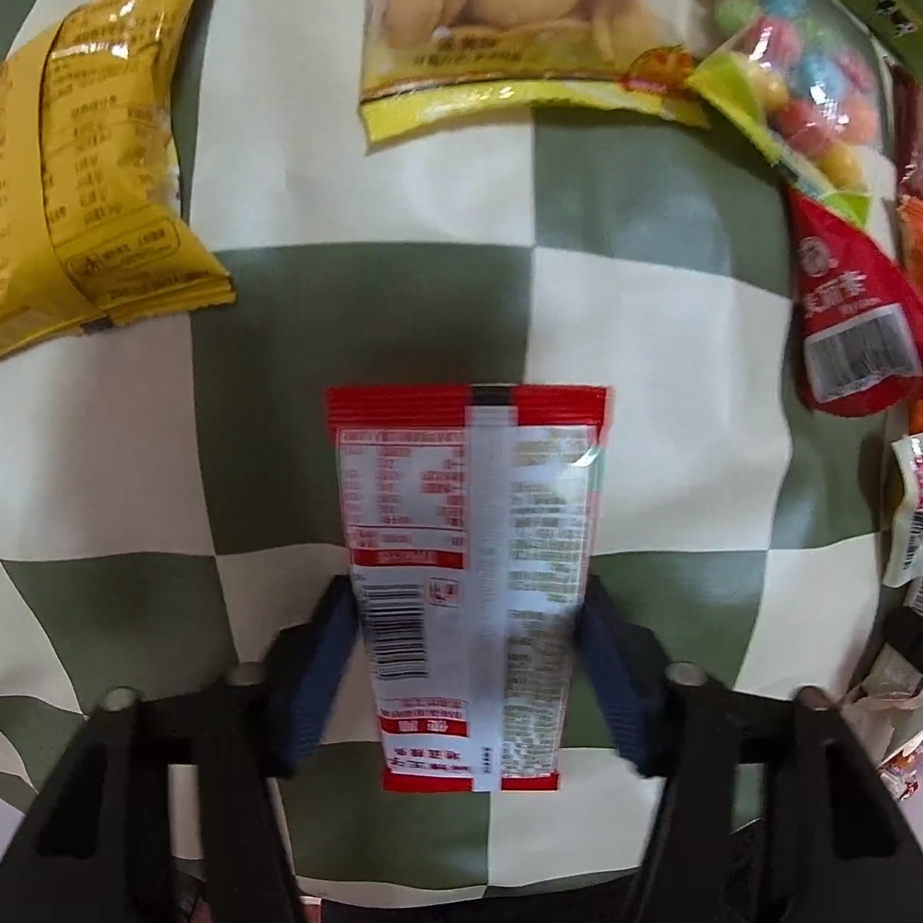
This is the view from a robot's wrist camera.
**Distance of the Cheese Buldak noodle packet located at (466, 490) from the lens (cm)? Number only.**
9.6

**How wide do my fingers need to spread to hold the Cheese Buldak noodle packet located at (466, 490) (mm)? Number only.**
54

